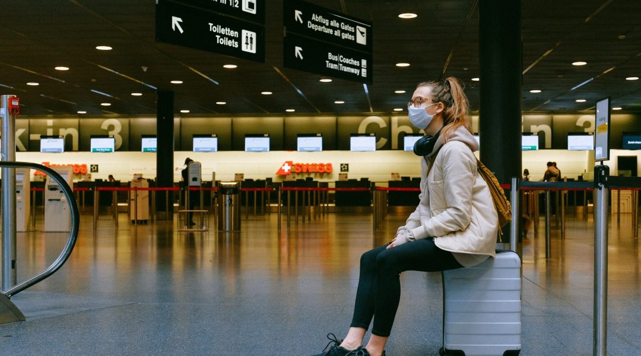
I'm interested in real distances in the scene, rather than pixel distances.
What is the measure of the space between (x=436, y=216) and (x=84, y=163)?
973 inches

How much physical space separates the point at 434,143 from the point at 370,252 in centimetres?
65

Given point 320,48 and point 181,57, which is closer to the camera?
point 320,48

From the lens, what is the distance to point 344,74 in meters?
7.84

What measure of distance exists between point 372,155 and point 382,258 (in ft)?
71.1

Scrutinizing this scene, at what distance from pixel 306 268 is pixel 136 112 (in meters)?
18.5

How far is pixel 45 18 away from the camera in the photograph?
32.7 ft

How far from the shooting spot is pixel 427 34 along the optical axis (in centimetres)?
1112

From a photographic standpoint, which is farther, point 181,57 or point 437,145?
point 181,57

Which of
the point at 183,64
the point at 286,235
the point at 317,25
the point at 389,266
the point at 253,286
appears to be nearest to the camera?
the point at 389,266

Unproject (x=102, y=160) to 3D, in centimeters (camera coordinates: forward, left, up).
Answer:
(2534, 878, 71)

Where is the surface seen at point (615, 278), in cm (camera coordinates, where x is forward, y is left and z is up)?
(585, -274, -93)

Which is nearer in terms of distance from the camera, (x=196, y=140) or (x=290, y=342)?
(x=290, y=342)

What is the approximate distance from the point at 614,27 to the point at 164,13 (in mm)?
8135

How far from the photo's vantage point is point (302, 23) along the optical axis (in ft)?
23.7

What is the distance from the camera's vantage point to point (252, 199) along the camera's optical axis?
22750 mm

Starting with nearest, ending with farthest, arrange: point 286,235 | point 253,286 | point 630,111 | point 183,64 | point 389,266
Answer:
point 389,266 < point 253,286 < point 286,235 < point 183,64 < point 630,111

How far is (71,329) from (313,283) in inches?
88.7

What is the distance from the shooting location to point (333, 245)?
9.07m

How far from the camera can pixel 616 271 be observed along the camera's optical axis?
6.37 meters

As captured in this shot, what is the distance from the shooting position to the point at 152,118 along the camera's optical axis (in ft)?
81.9

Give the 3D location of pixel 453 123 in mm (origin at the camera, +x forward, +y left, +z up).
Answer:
(3154, -665, 272)

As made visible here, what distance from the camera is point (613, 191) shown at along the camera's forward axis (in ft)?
62.7
